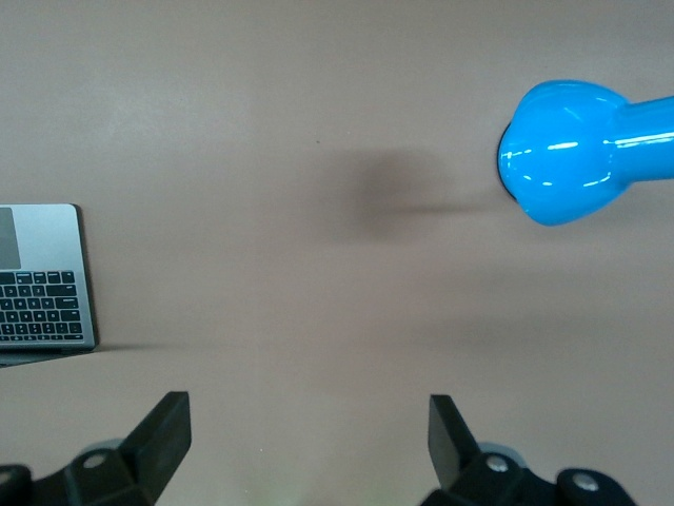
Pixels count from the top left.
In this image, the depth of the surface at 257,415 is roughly 61.0 cm.
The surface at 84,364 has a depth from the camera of 59.2 cm.
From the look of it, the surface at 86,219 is 55.3 cm from the camera.
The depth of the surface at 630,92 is 53.0 cm.
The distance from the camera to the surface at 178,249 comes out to 56.2 cm.
